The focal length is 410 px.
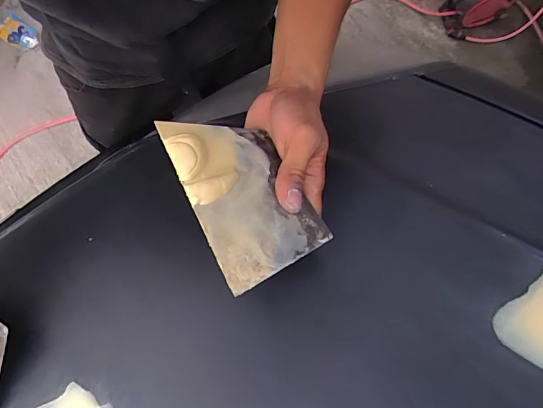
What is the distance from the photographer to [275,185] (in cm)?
32.1

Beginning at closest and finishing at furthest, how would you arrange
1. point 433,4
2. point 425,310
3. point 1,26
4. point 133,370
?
point 133,370
point 425,310
point 1,26
point 433,4

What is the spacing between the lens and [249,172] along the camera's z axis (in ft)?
1.062

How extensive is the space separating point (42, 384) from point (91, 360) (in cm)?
4.3

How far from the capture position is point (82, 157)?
139.3 centimetres

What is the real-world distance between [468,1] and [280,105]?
167.0 centimetres

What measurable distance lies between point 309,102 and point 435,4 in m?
1.712

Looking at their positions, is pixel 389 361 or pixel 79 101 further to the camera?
pixel 79 101

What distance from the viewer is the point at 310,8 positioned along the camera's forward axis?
379mm

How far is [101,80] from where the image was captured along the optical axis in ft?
1.834

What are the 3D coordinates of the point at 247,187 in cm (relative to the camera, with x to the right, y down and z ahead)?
(-2.0, -1.3, 31.4)

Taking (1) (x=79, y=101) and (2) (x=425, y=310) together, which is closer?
(2) (x=425, y=310)

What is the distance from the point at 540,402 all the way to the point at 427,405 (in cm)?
7.5

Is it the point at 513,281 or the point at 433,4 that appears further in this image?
the point at 433,4

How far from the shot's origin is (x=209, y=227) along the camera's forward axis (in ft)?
0.905

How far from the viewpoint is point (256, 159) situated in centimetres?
33.6

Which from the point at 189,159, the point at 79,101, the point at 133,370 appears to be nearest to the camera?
the point at 189,159

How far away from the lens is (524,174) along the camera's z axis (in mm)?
462

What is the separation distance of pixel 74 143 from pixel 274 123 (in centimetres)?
128.6

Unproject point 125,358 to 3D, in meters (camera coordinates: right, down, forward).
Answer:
(-0.120, 0.125, 0.328)

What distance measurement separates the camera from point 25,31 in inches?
56.42

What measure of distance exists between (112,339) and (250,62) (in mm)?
461

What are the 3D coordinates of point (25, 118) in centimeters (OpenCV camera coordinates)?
(-88.8, -30.9, 140.4)
